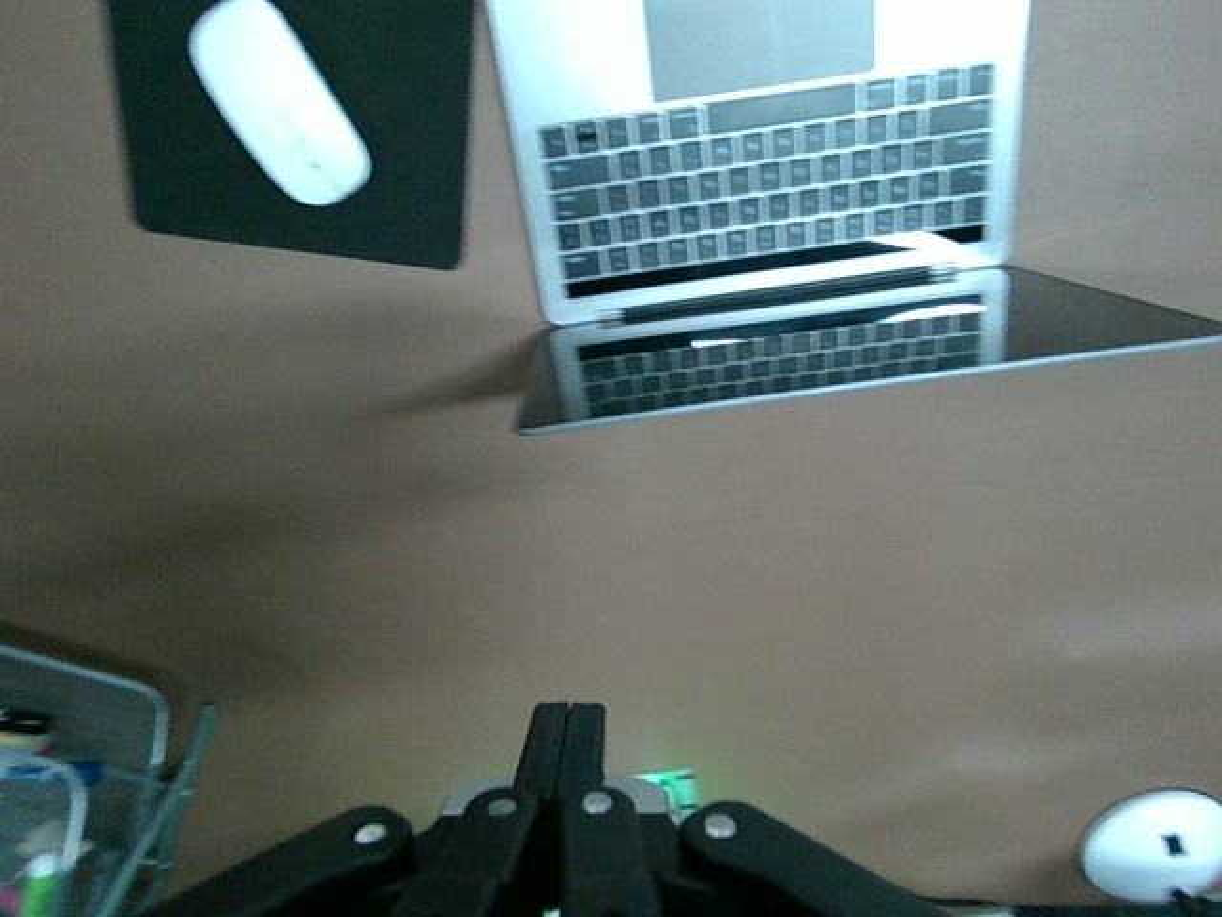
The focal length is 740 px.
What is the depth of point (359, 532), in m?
0.554
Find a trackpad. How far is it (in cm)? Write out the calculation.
Position in the image: (711, 46)
Opposite edges: (650, 51), (873, 51)
Size in the image = 873 − 650 = 223 px
Physical size ≈ 13.0 cm
Distance from the camera = focal length × physical size ÷ size in the image = 740 × 13.0 ÷ 223 = 43.1 cm
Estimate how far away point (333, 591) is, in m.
0.574
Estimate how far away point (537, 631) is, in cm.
59.5
